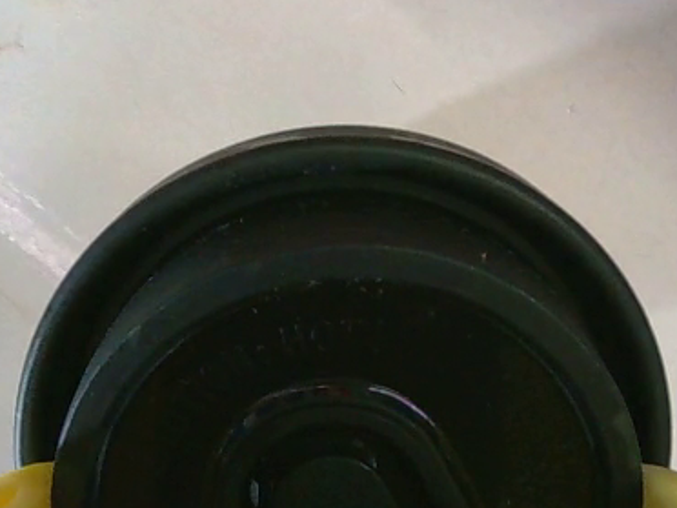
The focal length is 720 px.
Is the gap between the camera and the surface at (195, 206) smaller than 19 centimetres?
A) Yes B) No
A)

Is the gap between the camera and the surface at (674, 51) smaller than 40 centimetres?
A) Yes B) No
A)

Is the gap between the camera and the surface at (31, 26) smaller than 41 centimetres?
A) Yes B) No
A)

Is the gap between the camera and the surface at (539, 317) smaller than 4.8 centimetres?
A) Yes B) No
B)

